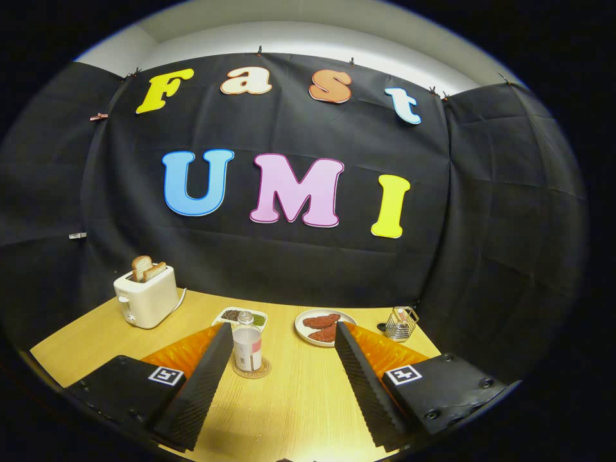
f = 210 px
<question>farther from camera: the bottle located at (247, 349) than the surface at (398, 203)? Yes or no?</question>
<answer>No.</answer>
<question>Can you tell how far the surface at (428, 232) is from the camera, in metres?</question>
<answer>0.888 m.</answer>
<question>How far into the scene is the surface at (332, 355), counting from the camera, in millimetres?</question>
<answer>444 mm.</answer>
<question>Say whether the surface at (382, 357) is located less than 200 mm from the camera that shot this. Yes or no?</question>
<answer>Yes.</answer>
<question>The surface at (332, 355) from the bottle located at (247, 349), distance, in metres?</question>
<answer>0.236 m.</answer>
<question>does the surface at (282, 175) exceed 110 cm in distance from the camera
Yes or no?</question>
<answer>No.</answer>
